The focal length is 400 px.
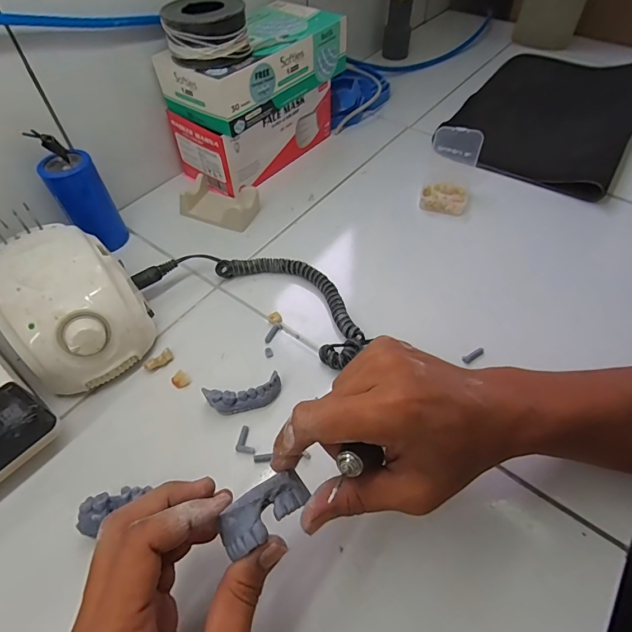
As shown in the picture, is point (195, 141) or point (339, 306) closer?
point (339, 306)

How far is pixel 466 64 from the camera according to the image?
715 millimetres

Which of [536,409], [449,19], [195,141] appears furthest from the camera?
[449,19]

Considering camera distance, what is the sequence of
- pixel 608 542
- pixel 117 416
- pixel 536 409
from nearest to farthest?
pixel 536 409
pixel 608 542
pixel 117 416

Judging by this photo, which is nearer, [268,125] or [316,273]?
[316,273]

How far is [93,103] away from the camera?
428mm

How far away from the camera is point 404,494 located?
220mm

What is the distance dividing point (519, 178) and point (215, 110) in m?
0.39

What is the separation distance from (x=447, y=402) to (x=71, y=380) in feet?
0.98

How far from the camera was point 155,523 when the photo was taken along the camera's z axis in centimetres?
20.6

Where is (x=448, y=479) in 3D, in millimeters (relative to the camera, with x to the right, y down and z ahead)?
(71, 88, 218)

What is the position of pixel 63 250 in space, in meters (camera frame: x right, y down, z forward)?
(-0.217, -0.056, 0.346)

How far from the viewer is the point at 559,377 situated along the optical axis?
0.28m

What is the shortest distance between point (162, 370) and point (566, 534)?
344mm

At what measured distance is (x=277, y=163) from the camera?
531mm

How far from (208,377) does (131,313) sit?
8.8cm

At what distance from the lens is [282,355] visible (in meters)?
0.37

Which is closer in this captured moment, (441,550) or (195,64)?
(441,550)

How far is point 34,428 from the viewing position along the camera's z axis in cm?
29.5

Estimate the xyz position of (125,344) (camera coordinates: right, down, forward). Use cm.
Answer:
(-16.5, 2.5, 35.0)

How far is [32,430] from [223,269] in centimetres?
21.9

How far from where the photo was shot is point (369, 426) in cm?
20.4

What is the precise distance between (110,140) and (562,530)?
56.7 centimetres
